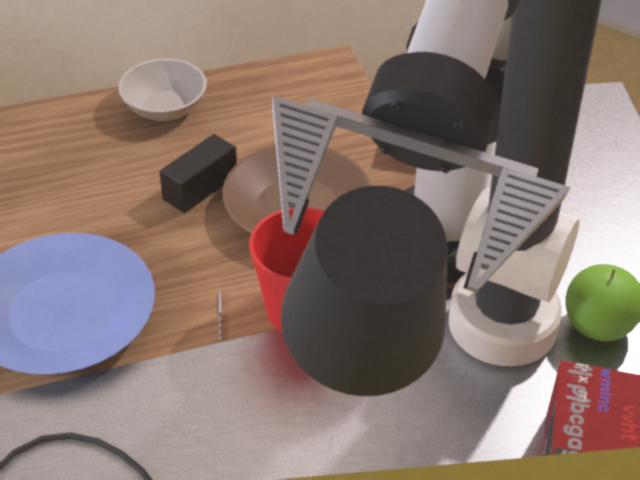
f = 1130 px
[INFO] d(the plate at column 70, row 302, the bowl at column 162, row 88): 31.5 cm
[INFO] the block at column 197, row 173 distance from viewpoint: 107.6 cm
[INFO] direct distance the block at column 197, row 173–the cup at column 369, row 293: 59.4 cm
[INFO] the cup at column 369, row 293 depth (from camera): 50.5 cm
